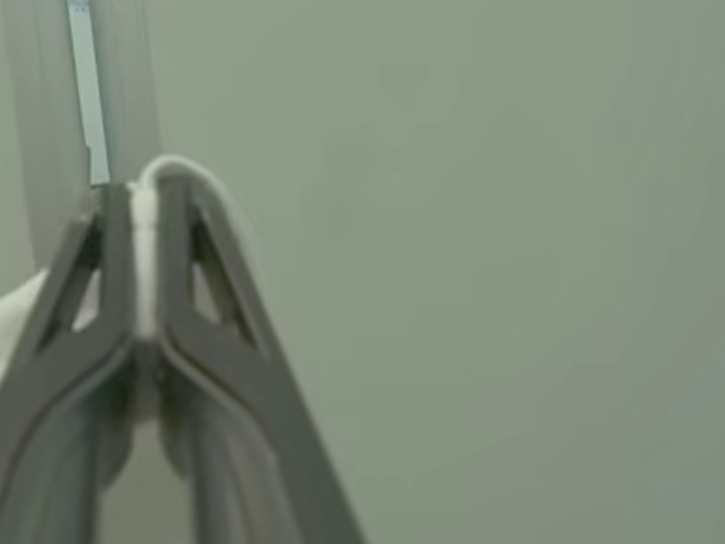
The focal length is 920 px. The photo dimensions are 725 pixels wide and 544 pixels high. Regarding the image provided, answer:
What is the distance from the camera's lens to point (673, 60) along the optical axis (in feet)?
1.85

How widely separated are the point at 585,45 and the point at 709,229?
0.12m

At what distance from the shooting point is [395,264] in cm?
55.6

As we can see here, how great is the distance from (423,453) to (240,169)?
0.19 metres

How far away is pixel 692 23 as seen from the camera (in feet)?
1.85

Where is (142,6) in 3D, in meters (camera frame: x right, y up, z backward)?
(-0.125, 0.155, -0.519)

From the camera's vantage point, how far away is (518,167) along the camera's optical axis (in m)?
0.56

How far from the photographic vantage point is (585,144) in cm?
56.3

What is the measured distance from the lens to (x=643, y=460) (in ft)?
1.92

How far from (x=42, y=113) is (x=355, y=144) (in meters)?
0.19

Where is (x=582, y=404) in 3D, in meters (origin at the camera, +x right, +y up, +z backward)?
(0.117, -0.071, -0.577)

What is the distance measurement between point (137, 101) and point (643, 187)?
28.9 centimetres

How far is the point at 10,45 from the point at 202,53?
0.12 metres

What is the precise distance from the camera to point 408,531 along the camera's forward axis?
0.57 meters

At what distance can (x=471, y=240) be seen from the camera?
560 mm

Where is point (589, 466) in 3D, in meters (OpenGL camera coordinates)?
(0.120, -0.105, -0.580)

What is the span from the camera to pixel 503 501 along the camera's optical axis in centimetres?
57.5
